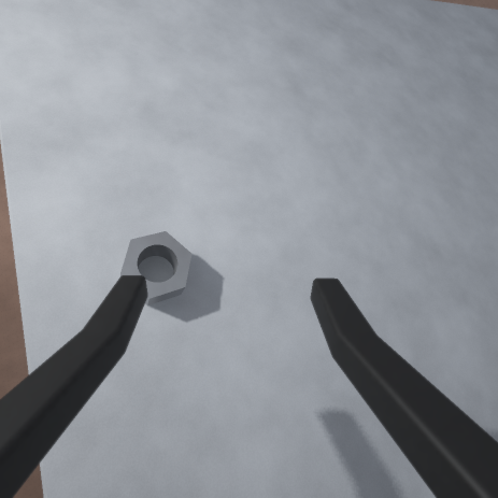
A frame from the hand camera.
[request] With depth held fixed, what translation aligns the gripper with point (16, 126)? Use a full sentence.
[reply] The sideways and vertical offset from the gripper's axis to point (16, 126) is 0.153 m to the left and 0.039 m up.
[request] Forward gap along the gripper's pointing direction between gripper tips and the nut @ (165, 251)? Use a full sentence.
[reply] Along the tool axis, the nut @ (165, 251) sits beyond the tool tip by 0.082 m.
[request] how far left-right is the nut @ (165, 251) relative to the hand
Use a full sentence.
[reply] The lateral offset of the nut @ (165, 251) from the gripper fingertips is 0.042 m to the left.
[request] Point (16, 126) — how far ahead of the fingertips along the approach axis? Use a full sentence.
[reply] Ignoring sideways offset, point (16, 126) is ahead of the fingertips along the approach axis by 0.138 m.
